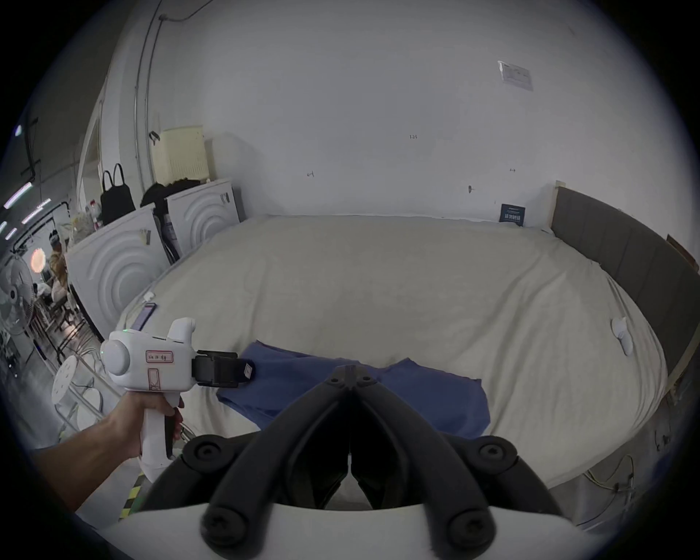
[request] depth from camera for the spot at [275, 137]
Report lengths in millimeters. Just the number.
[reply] 1128
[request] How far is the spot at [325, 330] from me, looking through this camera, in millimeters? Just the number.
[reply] 413
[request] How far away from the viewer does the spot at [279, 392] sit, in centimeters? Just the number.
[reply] 26.3
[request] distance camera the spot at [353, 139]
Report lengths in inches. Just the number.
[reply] 41.1
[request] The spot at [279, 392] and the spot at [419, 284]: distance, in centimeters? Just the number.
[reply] 41.3
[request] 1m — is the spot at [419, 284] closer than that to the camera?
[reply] Yes.
